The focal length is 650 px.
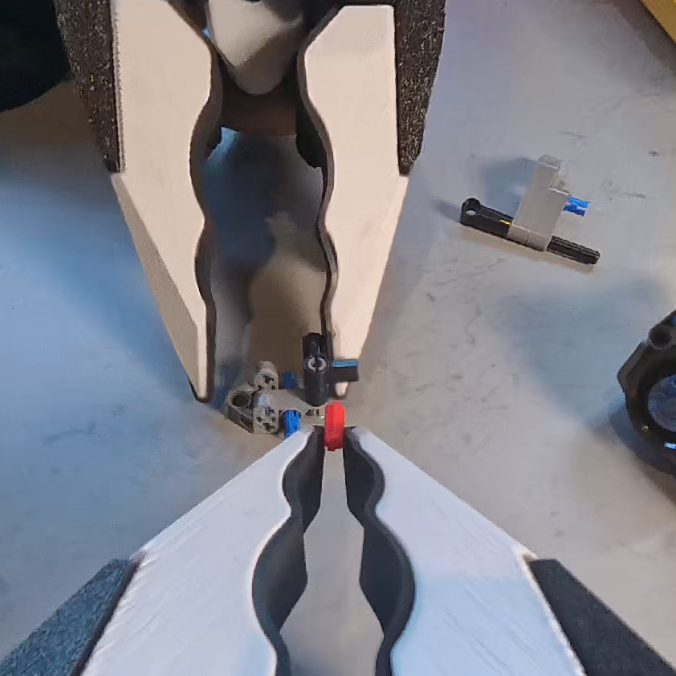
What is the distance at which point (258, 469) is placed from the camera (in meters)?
0.115

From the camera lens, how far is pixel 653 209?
0.282m

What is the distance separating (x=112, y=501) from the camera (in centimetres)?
18.2

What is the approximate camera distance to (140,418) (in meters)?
0.202

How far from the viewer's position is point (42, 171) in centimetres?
28.1

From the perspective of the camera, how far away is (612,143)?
1.020 ft

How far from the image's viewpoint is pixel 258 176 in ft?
0.934
